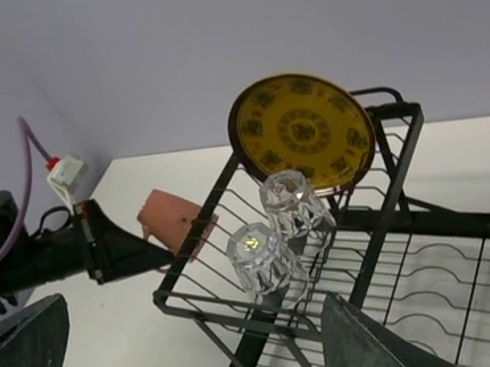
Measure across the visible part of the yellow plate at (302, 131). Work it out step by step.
Real size ≈ 14.8 cm
Edge pixels: (228, 120), (373, 140)
Size in pixels = √((373 - 228)² + (140 - 120)²) = 146 px
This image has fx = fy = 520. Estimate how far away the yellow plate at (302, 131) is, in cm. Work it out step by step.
Depth = focal length × real size / size in pixels = 520 × 14.8 / 146 = 52.7 cm
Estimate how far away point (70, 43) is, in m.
0.989
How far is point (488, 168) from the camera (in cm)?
72.3
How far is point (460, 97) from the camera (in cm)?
77.8
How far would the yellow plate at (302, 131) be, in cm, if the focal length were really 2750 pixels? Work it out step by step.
Depth = focal length × real size / size in pixels = 2750 × 14.8 / 146 = 278.8 cm
